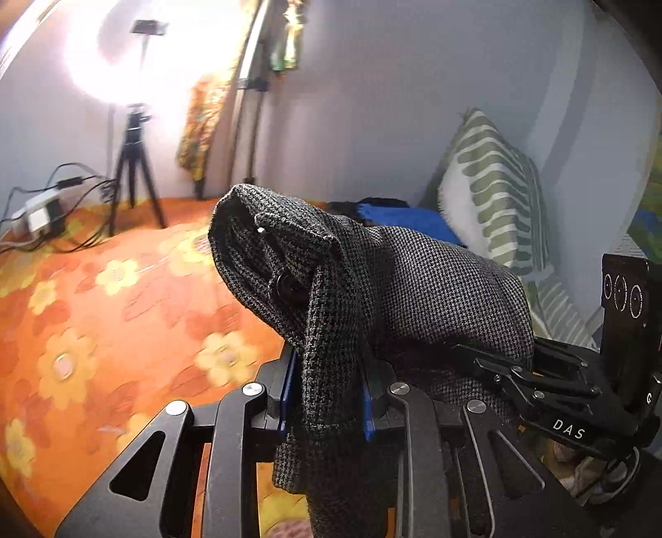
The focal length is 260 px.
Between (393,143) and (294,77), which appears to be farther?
(393,143)

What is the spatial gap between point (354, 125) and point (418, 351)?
0.53 metres

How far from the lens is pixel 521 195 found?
613 millimetres

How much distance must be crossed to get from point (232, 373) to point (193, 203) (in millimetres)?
373

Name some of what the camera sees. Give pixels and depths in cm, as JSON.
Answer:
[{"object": "tripod", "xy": [132, 163], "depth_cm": 30.9}]

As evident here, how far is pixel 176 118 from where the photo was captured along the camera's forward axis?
13.34 inches

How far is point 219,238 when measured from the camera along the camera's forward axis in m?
0.11

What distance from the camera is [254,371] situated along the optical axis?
24.6cm

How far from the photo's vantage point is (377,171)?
2.049 feet

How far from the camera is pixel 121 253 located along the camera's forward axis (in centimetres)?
29.8

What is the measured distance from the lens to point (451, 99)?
0.53 m

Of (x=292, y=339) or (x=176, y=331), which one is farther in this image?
(x=176, y=331)

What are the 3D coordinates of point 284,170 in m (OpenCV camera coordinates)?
(-0.096, -0.233, 0.529)

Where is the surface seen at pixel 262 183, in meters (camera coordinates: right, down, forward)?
(-0.146, -0.204, 0.529)

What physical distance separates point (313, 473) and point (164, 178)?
544 millimetres

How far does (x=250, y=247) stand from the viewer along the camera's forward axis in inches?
4.22

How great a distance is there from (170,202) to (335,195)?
0.40 meters

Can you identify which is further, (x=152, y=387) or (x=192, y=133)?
(x=192, y=133)
